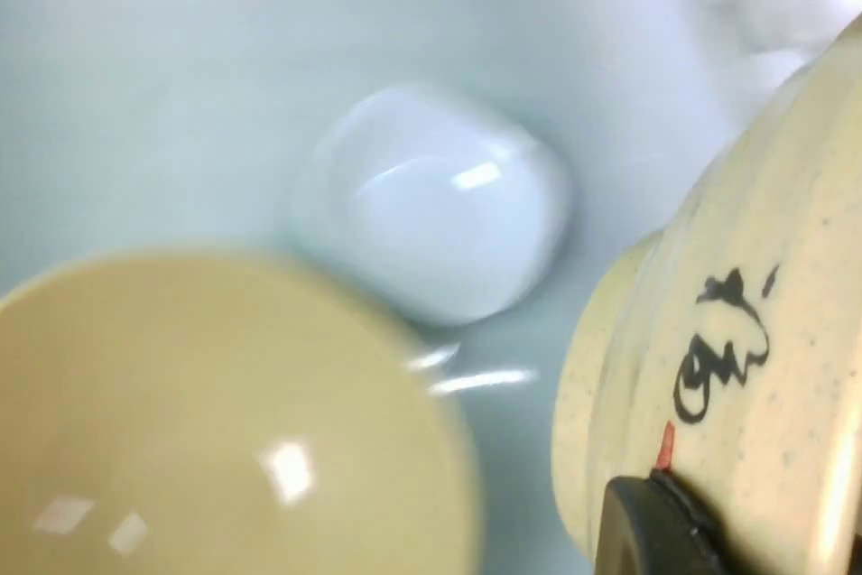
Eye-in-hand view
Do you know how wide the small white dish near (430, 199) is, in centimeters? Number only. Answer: 14.5
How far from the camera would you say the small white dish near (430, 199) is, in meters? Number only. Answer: 0.457
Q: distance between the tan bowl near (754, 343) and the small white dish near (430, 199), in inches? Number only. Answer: 14.4
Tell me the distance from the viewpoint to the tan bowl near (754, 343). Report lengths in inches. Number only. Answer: 3.9
